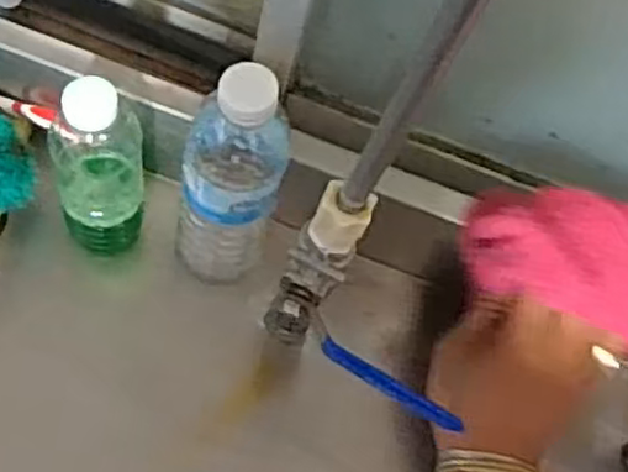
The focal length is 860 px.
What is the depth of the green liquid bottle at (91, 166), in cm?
56.2
